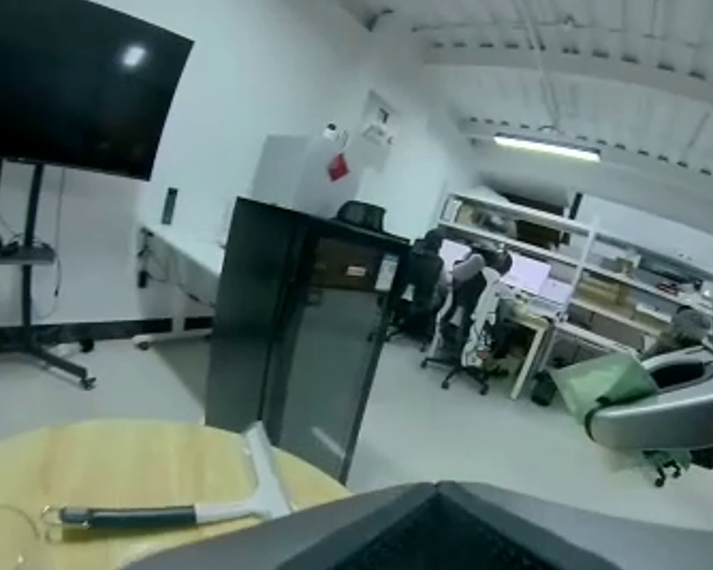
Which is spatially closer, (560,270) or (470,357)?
(470,357)

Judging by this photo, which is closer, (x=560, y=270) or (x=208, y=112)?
(x=208, y=112)

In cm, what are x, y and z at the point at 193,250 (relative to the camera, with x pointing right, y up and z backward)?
(-101.1, 21.8, -199.1)

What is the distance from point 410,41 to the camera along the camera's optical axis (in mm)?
4285

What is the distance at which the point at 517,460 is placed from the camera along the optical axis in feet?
8.195

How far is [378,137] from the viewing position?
14.948 ft

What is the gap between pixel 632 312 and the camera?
4.379 metres

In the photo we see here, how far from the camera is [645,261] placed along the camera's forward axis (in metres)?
4.422

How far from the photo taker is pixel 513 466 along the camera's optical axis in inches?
94.19

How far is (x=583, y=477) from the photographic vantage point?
2.329 m

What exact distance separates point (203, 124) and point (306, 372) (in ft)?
9.134

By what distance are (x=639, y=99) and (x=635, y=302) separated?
347.4 centimetres

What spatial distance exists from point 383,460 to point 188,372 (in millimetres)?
1742

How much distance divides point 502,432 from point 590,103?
188.82 inches

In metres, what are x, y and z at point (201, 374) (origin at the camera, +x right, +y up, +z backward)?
(-1.326, -0.722, -2.649)

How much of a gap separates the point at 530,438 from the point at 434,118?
5.314m

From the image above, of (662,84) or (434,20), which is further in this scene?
(434,20)

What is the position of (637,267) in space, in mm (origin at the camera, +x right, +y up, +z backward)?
(5076, 442, -4504)

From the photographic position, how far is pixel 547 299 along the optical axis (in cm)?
486.6

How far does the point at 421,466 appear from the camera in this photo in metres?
2.230

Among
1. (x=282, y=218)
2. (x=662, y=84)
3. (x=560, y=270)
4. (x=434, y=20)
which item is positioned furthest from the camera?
(x=560, y=270)

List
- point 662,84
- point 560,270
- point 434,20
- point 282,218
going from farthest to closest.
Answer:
point 560,270 > point 434,20 > point 662,84 > point 282,218

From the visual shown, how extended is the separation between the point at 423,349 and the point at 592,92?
4650 millimetres
